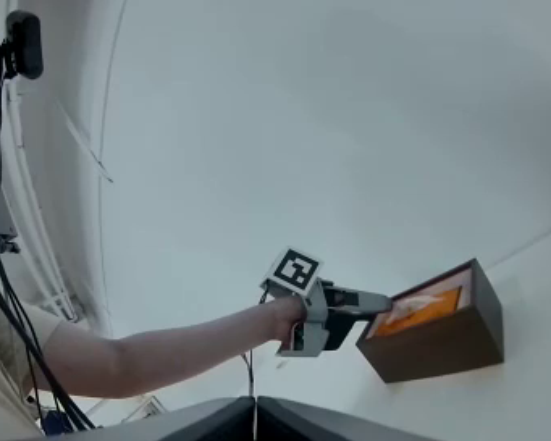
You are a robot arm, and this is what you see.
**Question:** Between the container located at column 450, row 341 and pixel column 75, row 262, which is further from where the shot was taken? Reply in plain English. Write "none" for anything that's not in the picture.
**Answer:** It would be pixel column 75, row 262.

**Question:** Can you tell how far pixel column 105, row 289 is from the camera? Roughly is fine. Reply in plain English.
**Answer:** Around 2.5 m.

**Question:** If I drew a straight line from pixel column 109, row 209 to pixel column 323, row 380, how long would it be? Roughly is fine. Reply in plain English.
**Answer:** I get 1.7 m.

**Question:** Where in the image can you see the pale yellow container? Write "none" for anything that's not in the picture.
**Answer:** none

